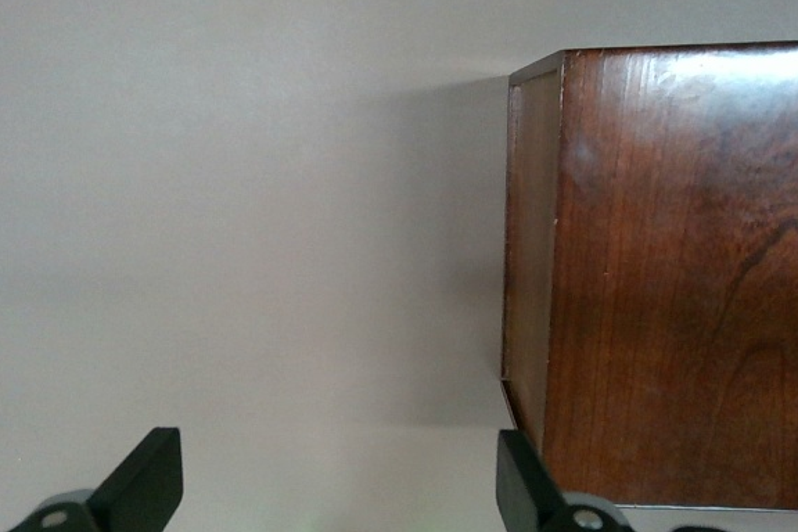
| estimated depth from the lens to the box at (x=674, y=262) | 37 centimeters |
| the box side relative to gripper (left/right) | Right |
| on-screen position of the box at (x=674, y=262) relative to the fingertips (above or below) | Above |
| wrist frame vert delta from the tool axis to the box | Up 4 centimeters |
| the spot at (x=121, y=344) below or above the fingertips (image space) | Above |
